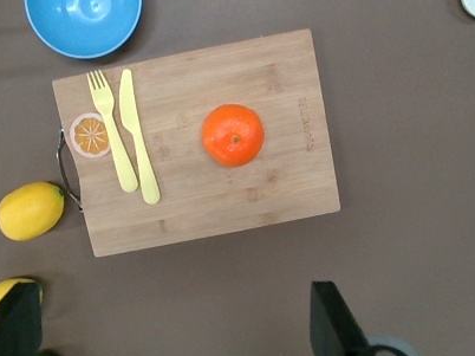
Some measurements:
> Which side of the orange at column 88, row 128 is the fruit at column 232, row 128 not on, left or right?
left
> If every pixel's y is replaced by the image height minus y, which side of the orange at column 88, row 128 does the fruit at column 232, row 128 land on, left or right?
right
